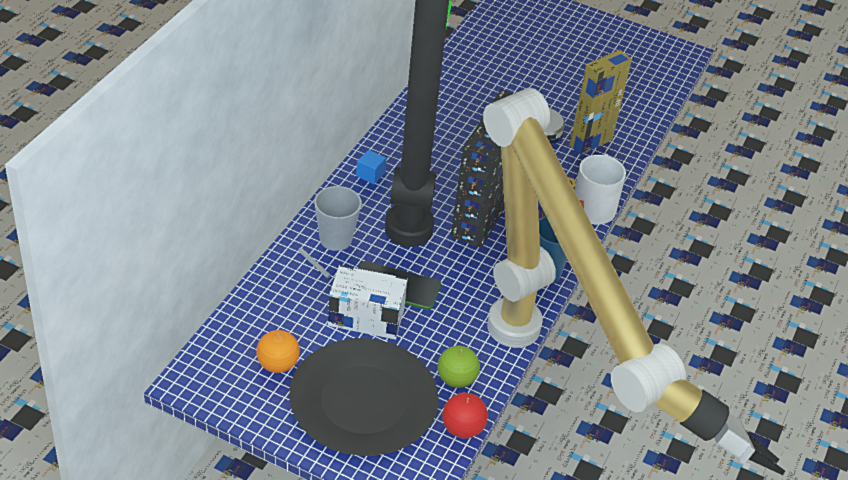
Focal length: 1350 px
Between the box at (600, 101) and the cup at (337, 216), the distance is 0.6 m.
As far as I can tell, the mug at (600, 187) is 2.4 m from the camera.
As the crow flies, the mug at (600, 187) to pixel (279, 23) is 0.7 m.
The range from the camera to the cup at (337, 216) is 2.4 m.
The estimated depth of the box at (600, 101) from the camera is 2.5 m.
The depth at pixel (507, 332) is 2.2 m.
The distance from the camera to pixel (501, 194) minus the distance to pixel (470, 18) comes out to -0.5 m.
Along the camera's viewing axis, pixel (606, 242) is 3.6 m out.
